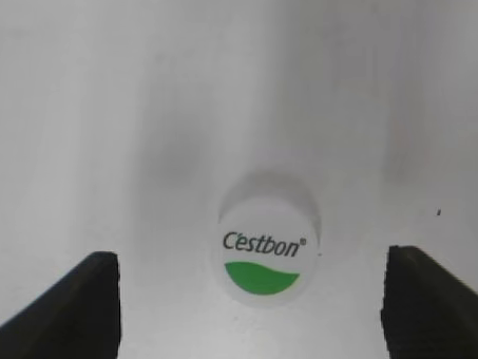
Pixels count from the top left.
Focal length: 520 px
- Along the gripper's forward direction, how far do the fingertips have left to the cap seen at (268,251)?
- 14 millimeters
